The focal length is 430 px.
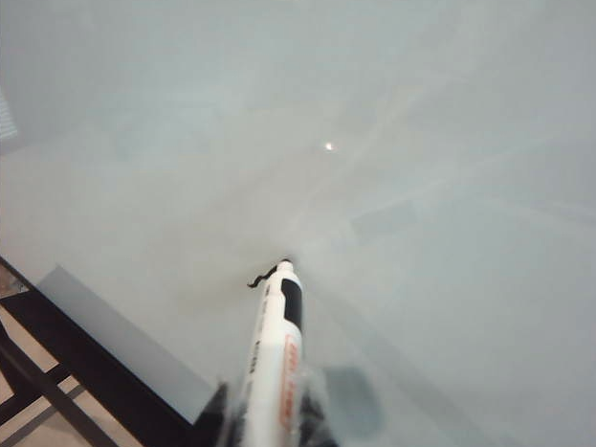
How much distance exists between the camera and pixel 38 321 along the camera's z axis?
1.600ft

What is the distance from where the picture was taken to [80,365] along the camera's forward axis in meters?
0.446

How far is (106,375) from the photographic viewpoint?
0.436m

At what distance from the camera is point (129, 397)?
41.7cm

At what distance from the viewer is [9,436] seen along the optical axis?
1.104 metres

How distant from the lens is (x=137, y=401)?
41.2 centimetres

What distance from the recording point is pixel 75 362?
0.448 meters
